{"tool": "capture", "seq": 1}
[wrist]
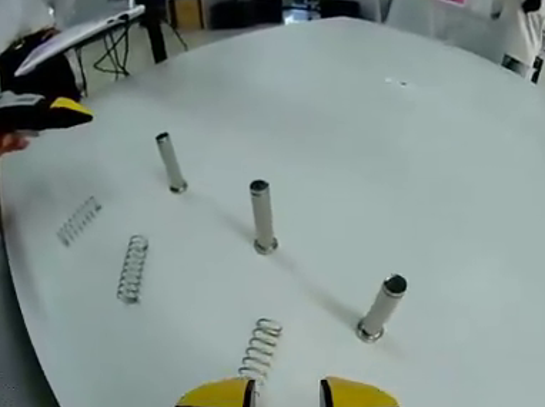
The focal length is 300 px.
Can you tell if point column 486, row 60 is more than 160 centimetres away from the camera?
No
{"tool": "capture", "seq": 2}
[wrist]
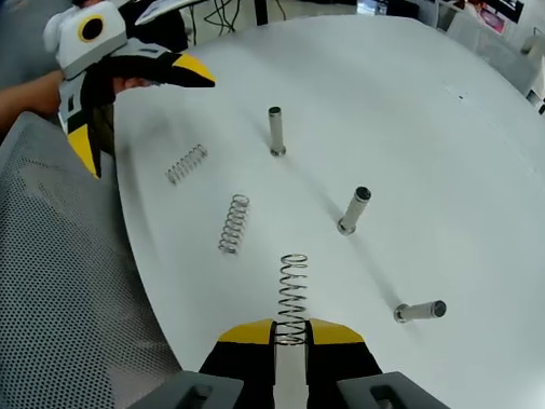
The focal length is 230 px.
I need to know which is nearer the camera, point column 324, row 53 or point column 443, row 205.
Out of point column 324, row 53 and point column 443, row 205, closest to the camera is point column 443, row 205.
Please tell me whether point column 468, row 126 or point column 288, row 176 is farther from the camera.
For point column 468, row 126 versus point column 288, row 176, the deeper object is point column 468, row 126.
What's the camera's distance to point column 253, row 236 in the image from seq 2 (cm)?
The range from the camera to point column 253, row 236 in the image from seq 2 is 20.1 centimetres.
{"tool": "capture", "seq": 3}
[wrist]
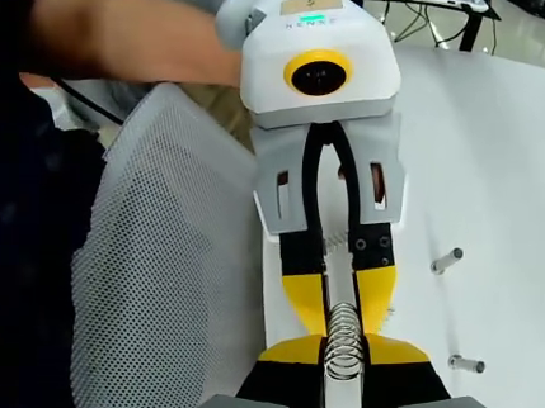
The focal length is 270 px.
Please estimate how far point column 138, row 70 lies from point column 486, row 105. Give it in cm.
The real-world distance between point column 138, row 70 and point column 486, row 105 is approximately 50.8 centimetres.
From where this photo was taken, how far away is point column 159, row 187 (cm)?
The camera is separated from point column 159, row 187 by 23.8 centimetres.
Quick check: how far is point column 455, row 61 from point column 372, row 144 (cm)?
The direct distance between point column 455, row 61 and point column 372, row 144 works out to 48.1 centimetres.
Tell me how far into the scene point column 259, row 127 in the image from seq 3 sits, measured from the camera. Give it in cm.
From where the picture was taken, point column 259, row 127 in the image from seq 3 is about 14.4 centimetres away.
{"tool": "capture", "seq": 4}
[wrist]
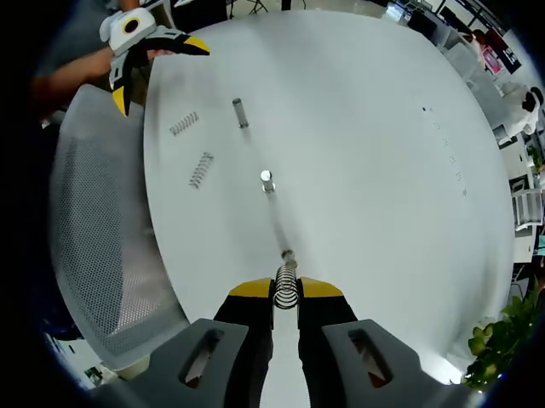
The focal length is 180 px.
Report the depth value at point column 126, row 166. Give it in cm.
Point column 126, row 166 has a depth from the camera of 23.8 centimetres.
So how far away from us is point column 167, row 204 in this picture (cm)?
Point column 167, row 204 appears at a camera distance of 23.5 centimetres.
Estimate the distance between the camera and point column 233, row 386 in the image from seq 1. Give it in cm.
Measured from the camera, point column 233, row 386 in the image from seq 1 is 9.0 centimetres away.
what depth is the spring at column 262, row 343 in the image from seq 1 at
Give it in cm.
The camera is separated from the spring at column 262, row 343 in the image from seq 1 by 16.3 centimetres.
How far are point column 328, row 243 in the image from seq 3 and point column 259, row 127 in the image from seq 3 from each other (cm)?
The distance of point column 328, row 243 in the image from seq 3 from point column 259, row 127 in the image from seq 3 is about 18.0 centimetres.
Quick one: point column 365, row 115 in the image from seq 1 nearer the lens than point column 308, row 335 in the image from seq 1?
No
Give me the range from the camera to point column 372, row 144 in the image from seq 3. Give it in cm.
Measured from the camera, point column 372, row 144 in the image from seq 3 is 13.4 centimetres away.
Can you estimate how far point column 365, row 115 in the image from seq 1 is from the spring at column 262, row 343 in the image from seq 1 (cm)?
A straight line from the spring at column 262, row 343 in the image from seq 1 to point column 365, row 115 in the image from seq 1 would be 30.6 centimetres long.
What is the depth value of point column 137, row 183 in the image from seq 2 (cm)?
From the lens, point column 137, row 183 in the image from seq 2 is about 24.8 centimetres away.
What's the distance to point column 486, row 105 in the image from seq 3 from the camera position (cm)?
The image puts point column 486, row 105 in the image from seq 3 at a depth of 33.0 centimetres.
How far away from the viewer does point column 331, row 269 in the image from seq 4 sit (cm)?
The range from the camera to point column 331, row 269 in the image from seq 4 is 22.4 centimetres.
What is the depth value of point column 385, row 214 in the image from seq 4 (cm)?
Point column 385, row 214 in the image from seq 4 appears at a camera distance of 23.7 centimetres.
